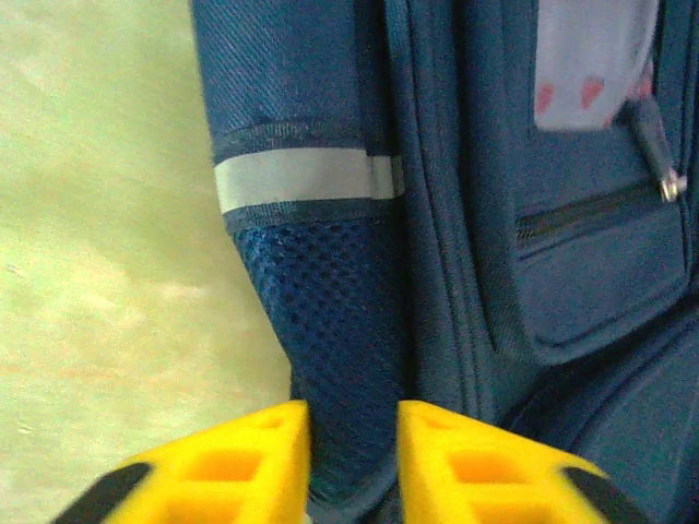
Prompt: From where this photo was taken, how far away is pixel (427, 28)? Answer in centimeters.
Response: 9 cm

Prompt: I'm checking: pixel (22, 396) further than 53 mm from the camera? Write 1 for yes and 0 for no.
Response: 1

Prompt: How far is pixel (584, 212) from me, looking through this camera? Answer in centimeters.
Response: 14 cm

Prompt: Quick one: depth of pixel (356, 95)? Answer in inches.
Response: 3 in

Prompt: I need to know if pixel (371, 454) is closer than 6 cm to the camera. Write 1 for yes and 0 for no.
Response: 0

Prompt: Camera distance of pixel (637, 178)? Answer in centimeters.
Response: 16 cm

